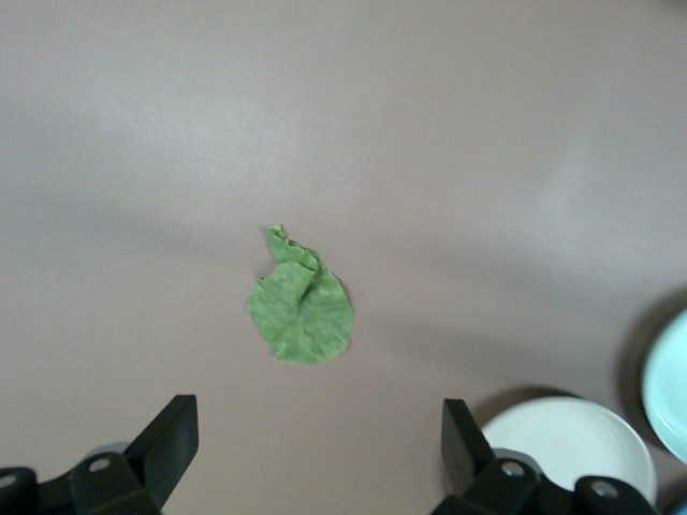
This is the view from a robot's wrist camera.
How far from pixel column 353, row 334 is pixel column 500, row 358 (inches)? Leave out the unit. 6.2
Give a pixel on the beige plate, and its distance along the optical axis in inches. column 568, row 445, 17.4 in
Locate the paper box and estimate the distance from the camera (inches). paper box not visible
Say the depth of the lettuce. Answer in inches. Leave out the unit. 17.1
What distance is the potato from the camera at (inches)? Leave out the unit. no potato in view
